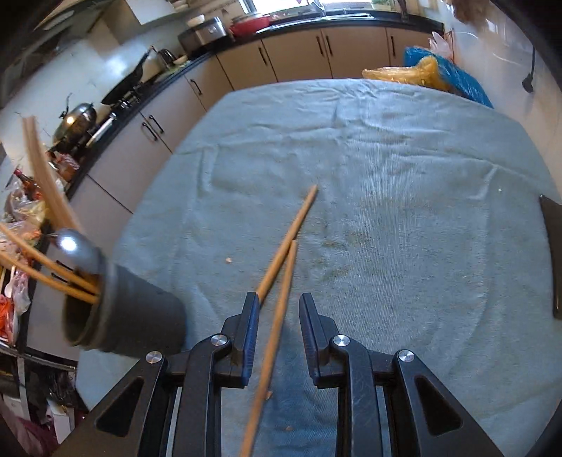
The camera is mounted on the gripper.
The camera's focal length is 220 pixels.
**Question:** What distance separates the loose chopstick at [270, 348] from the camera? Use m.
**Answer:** about 0.147 meters

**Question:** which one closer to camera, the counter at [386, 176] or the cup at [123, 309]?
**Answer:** the cup

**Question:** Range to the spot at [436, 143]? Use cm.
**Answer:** about 19.0 centimeters

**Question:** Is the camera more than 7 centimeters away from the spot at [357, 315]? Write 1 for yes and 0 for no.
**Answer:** 1

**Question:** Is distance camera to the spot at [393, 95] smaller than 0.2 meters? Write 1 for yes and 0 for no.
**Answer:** 0

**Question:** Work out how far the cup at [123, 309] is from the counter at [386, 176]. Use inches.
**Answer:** about 10.1 inches

